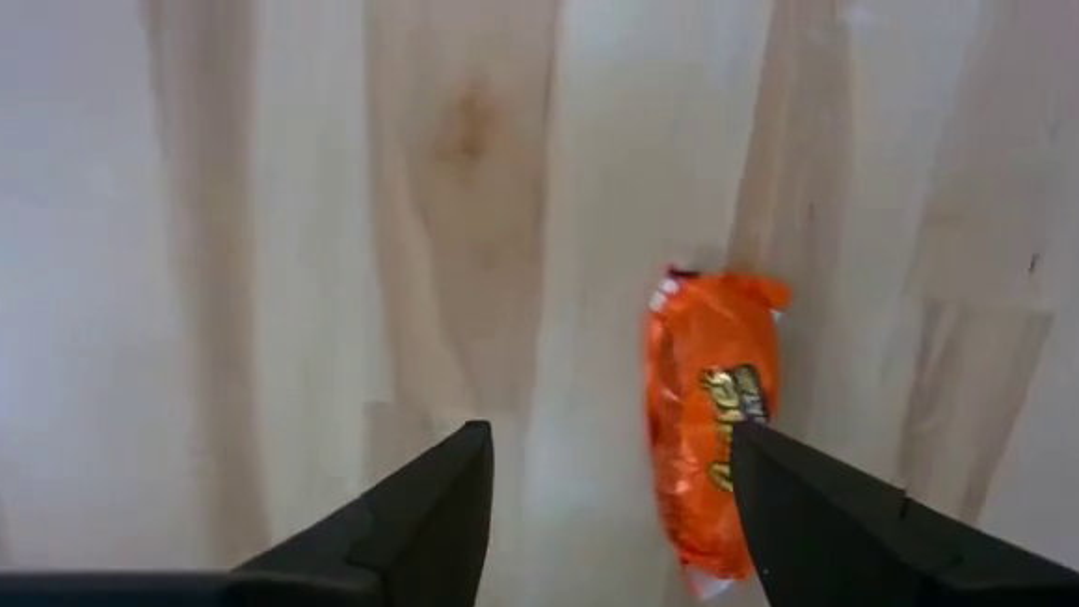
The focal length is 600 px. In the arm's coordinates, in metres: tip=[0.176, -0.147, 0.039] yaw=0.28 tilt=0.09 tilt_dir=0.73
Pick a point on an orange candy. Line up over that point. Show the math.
Orange candy: at (709, 328)
Going straight down, the gripper lands at: (585, 360)
Gap right in the image ≈ 0.027 m
Gap up in the image ≈ 0.012 m
Image right, in the arm's axes = (cos(yaw), sin(yaw)) = (cos(0.28), sin(0.28)) = (0.961, 0.276)
Image up, in the arm's axes = (-sin(yaw), cos(yaw)) = (-0.276, 0.961)
Move = gap right × image right + gap up × image up = 0.027 × (0.961, 0.276) + 0.012 × (-0.276, 0.961) = (0.023, 0.019) m
New position = tip + move = (0.176, -0.147) + (0.023, 0.019) = (0.199, -0.128) m
Distance to move = √(0.023² + 0.019²) = 0.030 m
Lined up before moving (within 0.02 m)? 0.030 ≥ 0.02, so no
